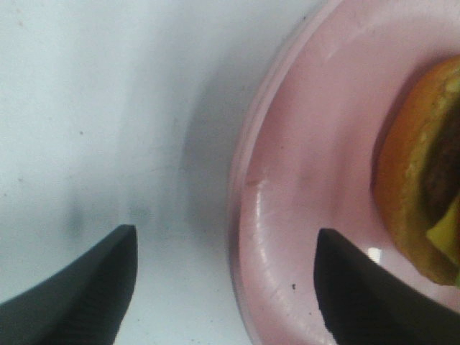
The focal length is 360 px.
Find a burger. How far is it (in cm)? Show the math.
Pixel: (420, 180)
Edges: (416, 83), (416, 268)
Span in the image = 268 - 83 = 185 px
Real span: about 7.4 cm
Depth = focal length * real span / span in the image = 360 * 7.4 / 185 = 14.4 cm
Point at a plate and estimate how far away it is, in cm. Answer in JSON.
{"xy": [302, 180], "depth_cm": 14.4}
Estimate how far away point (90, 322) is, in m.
0.079
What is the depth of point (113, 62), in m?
0.121
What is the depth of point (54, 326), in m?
0.062
